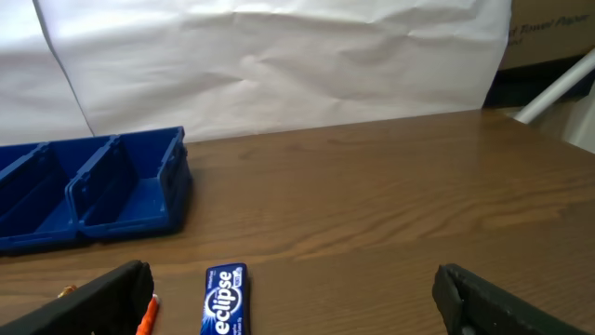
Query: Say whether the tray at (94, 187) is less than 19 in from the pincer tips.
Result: yes
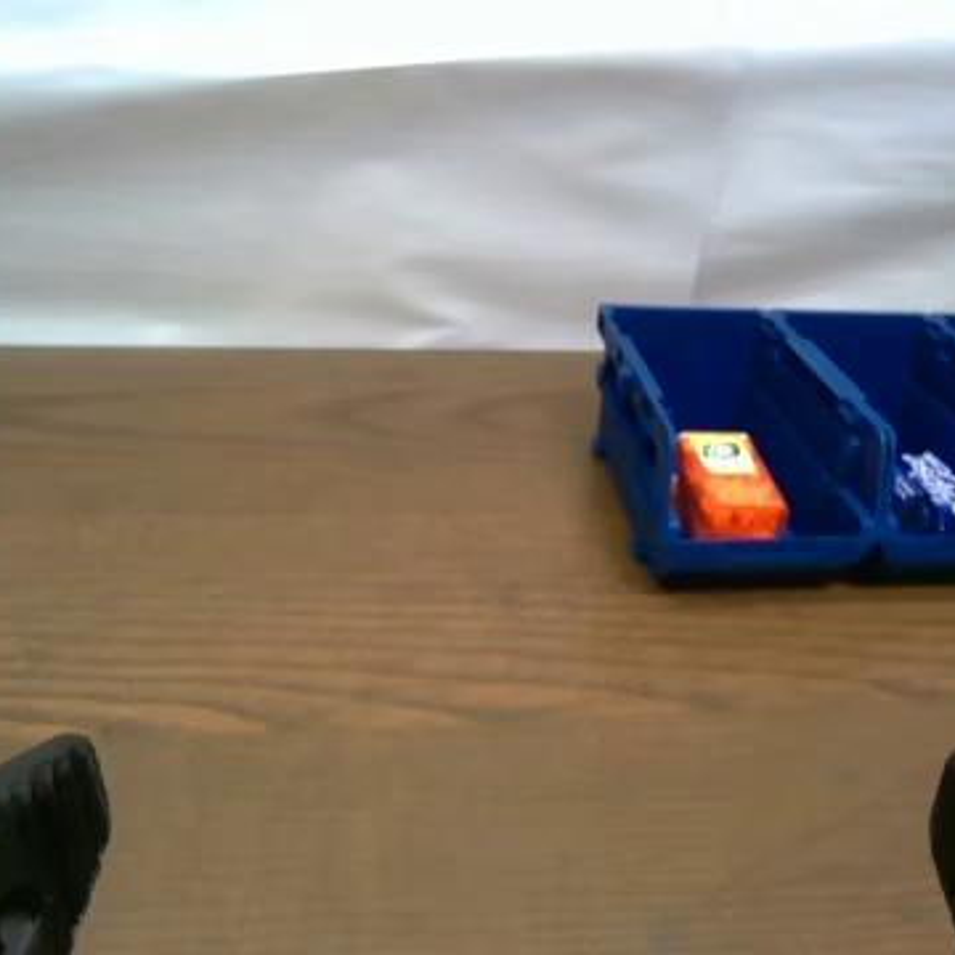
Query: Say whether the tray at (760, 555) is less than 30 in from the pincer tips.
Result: yes
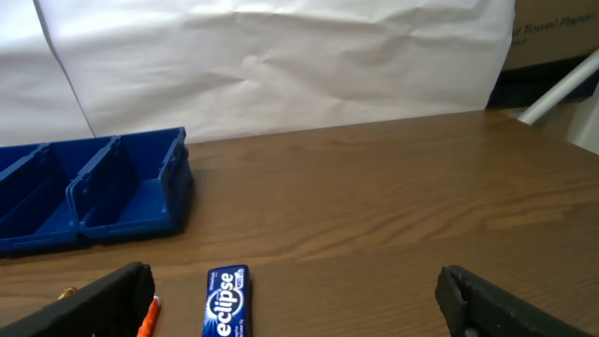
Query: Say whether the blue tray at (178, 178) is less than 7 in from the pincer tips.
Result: no
